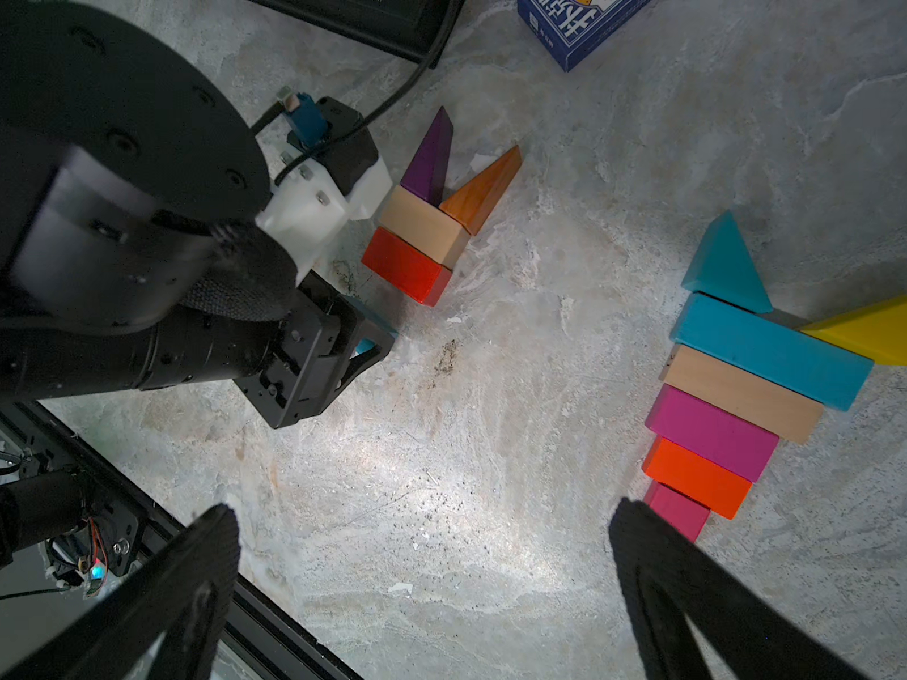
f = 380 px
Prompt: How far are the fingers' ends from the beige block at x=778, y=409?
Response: 238 millimeters.

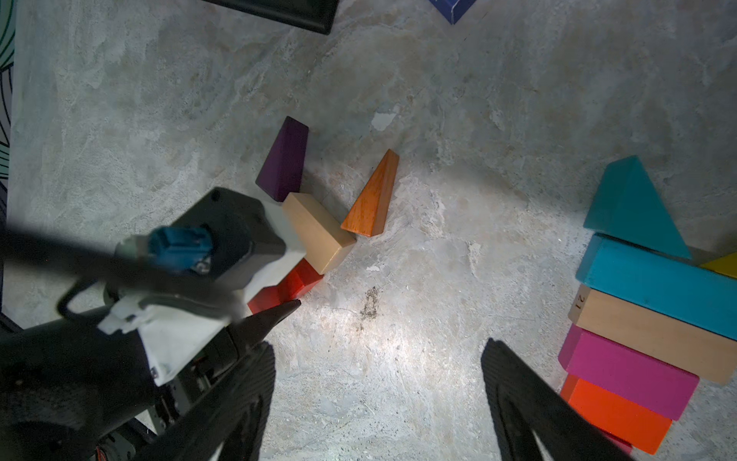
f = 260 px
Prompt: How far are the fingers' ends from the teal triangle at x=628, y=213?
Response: 160 millimeters.

